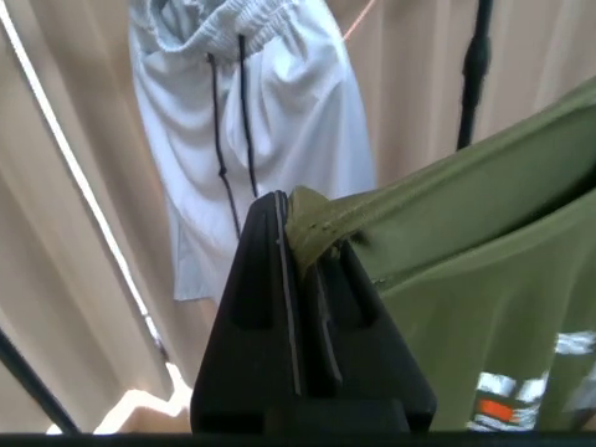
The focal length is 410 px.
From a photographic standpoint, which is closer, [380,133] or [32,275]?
[32,275]

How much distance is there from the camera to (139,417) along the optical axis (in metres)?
0.930

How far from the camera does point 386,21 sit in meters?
0.703

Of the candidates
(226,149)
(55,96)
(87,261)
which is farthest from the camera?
(87,261)

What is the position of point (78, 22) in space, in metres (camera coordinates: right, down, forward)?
(-0.286, -0.263, 0.495)

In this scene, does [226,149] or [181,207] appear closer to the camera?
[226,149]

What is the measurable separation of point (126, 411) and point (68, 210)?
21.86 inches

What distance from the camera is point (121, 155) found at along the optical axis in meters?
0.602

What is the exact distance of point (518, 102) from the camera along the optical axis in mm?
932

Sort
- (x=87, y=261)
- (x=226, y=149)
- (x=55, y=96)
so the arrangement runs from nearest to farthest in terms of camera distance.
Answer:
(x=226, y=149), (x=55, y=96), (x=87, y=261)

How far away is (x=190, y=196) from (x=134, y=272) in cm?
24.9

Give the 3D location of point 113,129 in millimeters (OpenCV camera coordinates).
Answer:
(-277, -141, 578)

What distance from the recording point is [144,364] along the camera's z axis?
838 mm

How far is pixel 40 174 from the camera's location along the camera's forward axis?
0.553m

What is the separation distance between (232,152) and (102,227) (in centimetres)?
38.2

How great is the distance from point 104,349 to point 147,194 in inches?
14.07

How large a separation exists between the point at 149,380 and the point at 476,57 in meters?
0.871

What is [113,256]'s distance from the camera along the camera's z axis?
674 millimetres

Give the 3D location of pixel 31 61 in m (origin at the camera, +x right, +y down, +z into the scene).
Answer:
(-0.342, -0.209, 0.481)

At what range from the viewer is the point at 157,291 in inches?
30.06

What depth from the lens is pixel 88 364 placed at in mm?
781

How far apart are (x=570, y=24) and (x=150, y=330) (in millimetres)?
1076

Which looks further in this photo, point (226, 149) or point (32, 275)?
point (32, 275)
